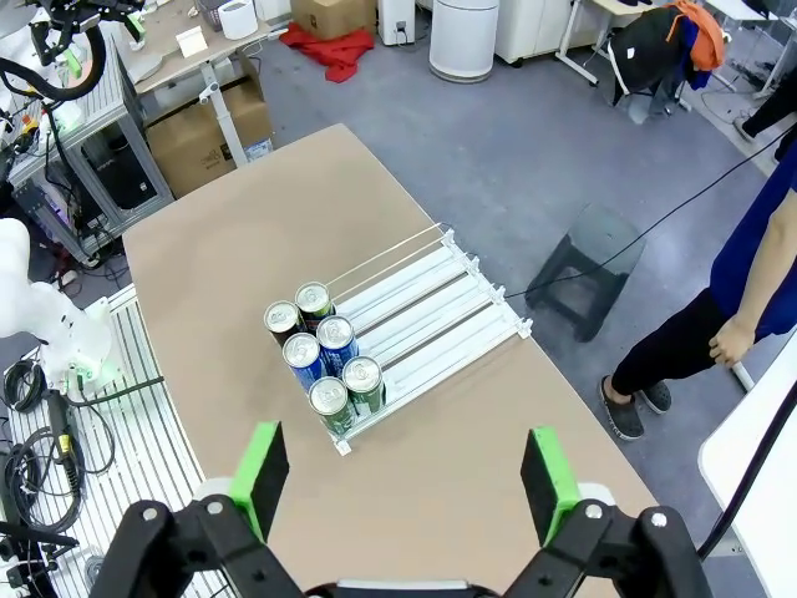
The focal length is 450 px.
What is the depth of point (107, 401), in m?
0.846
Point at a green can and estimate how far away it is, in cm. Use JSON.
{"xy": [361, 376], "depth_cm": 58.6}
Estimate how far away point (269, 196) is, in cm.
92.6
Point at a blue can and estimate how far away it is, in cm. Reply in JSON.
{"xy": [336, 330], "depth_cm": 61.7}
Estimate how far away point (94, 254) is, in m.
1.833
